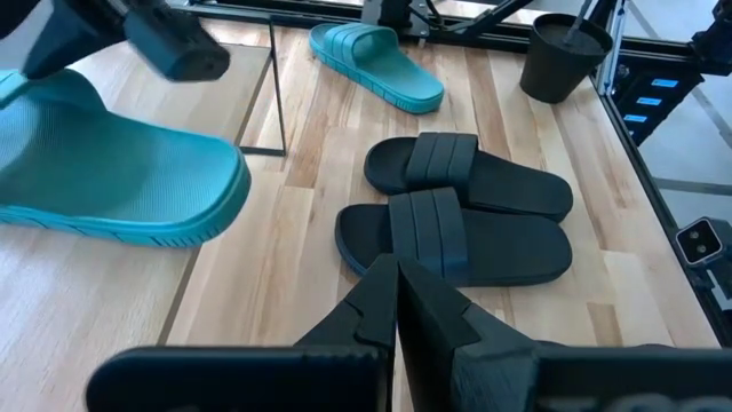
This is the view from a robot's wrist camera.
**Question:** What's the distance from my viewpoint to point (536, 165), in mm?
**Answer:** Roughly 513mm.

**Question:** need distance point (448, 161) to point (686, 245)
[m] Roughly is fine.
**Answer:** Roughly 0.30m.

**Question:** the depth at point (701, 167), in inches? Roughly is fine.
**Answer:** Roughly 69in.

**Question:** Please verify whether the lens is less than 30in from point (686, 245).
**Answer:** Yep.

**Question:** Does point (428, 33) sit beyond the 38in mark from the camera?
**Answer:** Nope.

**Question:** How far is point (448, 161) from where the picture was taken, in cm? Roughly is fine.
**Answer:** Roughly 43cm.

